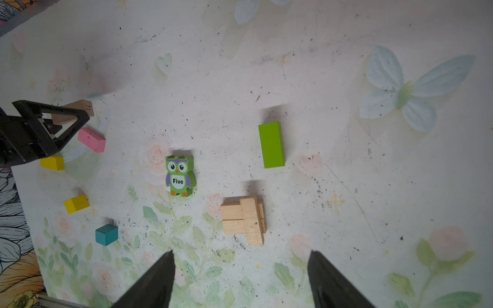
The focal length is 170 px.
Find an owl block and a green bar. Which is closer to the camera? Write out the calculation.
Owl block: pixel (180, 177), depth ≈ 31.3 cm
Green bar: pixel (271, 139), depth ≈ 24.4 cm
Depths: 24.4 < 31.3
Closer: green bar
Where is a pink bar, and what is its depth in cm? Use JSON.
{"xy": [89, 138], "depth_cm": 37.0}
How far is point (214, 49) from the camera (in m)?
0.279
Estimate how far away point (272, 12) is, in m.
0.246
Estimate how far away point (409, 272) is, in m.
0.246
